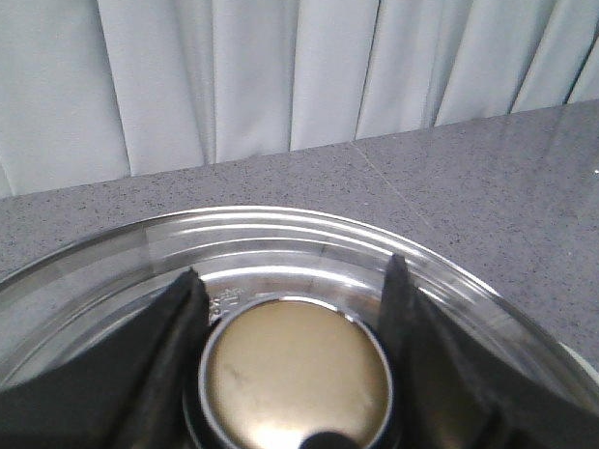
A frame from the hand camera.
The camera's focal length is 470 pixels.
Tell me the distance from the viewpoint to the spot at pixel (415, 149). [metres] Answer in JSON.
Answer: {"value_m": 0.610}
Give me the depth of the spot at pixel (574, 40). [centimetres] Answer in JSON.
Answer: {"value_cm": 65.6}
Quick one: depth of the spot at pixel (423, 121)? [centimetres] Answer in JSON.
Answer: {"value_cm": 65.1}
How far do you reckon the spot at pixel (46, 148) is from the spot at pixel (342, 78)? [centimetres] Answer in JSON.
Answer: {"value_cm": 32.2}
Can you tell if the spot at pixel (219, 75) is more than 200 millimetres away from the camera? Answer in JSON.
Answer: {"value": true}
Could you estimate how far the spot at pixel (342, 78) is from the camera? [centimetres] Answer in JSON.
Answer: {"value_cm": 54.8}
